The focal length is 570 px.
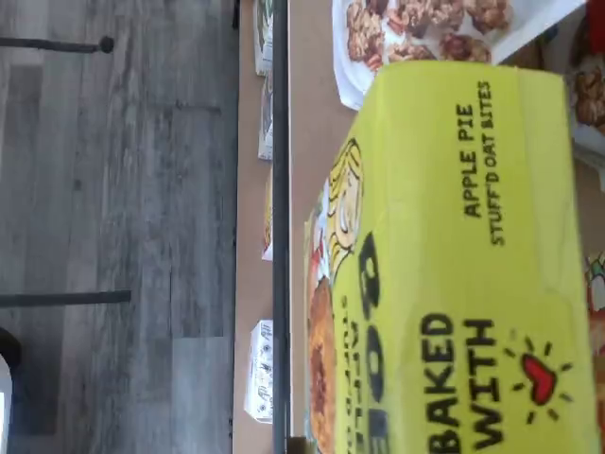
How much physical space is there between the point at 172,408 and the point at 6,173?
19.30 inches

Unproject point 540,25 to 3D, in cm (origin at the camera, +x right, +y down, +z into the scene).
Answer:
(7.8, -7.2, 19.6)

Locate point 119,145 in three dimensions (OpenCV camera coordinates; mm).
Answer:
(-344, -166, 1030)

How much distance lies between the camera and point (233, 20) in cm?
111.0

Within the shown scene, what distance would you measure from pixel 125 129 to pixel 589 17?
2.927ft

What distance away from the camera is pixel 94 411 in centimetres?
91.3

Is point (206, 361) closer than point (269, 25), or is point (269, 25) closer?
point (269, 25)

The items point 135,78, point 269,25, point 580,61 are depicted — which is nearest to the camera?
point 580,61

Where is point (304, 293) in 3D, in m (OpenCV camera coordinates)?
(-0.003, 0.027, 0.271)

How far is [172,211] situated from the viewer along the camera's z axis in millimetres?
1016

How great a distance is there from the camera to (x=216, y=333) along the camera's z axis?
3.206ft

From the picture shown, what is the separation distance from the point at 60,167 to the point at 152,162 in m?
0.154

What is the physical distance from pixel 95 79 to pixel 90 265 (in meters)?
0.347

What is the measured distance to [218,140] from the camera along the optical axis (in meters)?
1.065

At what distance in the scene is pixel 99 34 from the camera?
1.077 meters

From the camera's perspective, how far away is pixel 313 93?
0.305 metres

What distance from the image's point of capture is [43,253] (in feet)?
3.152

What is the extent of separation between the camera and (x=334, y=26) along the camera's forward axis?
29.9cm

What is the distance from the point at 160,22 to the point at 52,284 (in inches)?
20.98

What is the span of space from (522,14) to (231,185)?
87.7 centimetres

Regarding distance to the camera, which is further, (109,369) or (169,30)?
(169,30)

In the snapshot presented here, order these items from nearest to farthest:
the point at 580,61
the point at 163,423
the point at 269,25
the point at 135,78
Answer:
1. the point at 580,61
2. the point at 269,25
3. the point at 163,423
4. the point at 135,78

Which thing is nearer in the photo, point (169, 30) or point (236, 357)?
point (236, 357)
